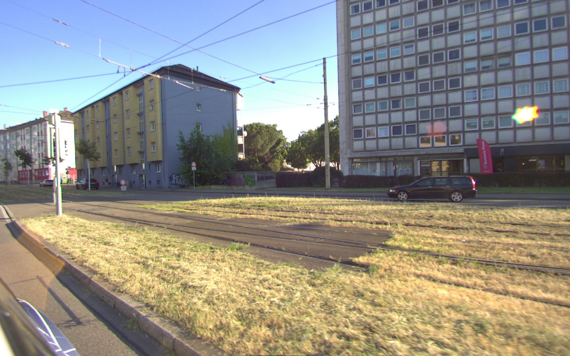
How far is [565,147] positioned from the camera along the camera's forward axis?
27380 mm

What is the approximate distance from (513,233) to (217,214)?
29.1 ft

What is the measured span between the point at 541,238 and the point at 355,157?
1180 inches

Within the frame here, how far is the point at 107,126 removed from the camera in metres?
51.7

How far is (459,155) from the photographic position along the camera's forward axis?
31696 millimetres

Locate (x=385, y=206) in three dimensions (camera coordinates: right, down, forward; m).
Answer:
(4.17, 1.16, 11.81)

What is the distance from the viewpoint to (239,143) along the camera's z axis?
161 ft

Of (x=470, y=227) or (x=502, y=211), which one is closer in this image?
(x=470, y=227)

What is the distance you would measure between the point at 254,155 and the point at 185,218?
4414 centimetres

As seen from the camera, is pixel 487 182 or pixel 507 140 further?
pixel 507 140

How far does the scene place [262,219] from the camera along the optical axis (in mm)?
9704

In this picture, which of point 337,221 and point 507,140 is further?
point 507,140

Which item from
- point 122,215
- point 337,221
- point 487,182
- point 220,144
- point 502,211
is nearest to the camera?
point 337,221

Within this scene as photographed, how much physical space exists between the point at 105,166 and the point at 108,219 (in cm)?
4878

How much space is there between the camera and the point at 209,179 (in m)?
37.7

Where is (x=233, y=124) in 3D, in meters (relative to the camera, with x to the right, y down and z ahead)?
(-7.59, -8.34, 48.15)

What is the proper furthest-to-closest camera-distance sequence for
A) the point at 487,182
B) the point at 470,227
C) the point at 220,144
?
the point at 220,144, the point at 487,182, the point at 470,227

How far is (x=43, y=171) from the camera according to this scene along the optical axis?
76.5 metres

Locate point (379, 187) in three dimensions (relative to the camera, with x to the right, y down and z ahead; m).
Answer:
(9.17, 0.91, 27.57)

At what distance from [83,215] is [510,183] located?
28370 millimetres

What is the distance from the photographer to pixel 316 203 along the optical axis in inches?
527

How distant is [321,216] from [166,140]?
33.9 metres

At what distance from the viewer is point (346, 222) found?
864 centimetres
